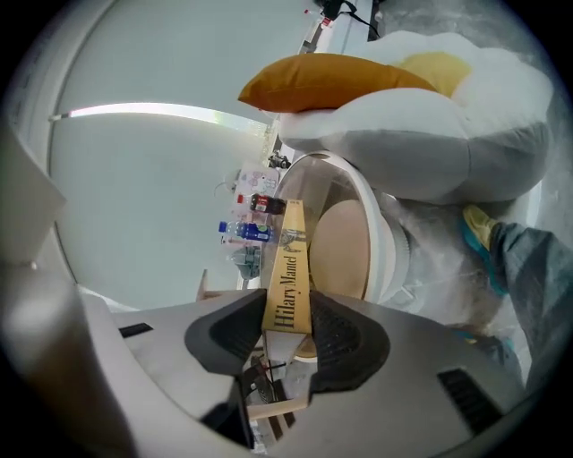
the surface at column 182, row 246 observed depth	82.0 centimeters
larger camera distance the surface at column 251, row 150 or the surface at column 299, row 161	the surface at column 251, row 150
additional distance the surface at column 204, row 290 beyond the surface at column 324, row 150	27.6 centimeters
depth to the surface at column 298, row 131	30.0 centimeters
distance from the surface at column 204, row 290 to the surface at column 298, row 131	74.7 centimeters
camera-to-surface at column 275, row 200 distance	44.2 centimeters
